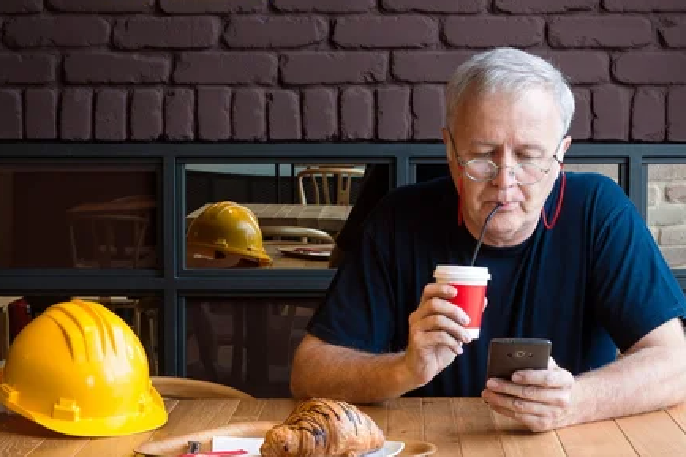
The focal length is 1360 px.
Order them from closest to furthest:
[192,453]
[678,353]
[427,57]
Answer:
[192,453]
[678,353]
[427,57]

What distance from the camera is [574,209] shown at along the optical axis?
2.78 m

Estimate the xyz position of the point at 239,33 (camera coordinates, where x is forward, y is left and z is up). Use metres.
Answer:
(3.43, 0.26, 0.49)

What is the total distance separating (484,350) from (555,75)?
574 millimetres

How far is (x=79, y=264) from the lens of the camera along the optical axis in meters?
3.59

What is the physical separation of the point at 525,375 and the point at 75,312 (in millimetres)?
808

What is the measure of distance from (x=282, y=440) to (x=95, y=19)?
1.70 metres

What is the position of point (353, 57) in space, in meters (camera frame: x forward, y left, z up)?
(3.42, -0.03, 0.43)

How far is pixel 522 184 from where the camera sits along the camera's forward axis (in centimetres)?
260

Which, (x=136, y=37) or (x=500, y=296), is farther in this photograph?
(x=136, y=37)

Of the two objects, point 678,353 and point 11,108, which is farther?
point 11,108

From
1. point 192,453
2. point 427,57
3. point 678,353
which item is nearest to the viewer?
point 192,453

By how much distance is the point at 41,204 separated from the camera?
357cm

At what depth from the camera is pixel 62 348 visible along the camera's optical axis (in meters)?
2.39

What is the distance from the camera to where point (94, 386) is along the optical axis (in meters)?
2.37

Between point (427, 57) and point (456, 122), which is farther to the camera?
point (427, 57)

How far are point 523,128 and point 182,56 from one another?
3.81 ft

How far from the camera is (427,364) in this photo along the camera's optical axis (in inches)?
94.2

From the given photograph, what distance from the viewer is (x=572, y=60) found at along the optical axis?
3.41 m

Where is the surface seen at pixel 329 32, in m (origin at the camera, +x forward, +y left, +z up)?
(3.42, 0.03, 0.50)

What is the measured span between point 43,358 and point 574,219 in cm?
110

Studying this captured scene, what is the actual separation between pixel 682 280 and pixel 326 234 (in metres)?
0.93

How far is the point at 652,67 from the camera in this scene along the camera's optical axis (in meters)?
3.42
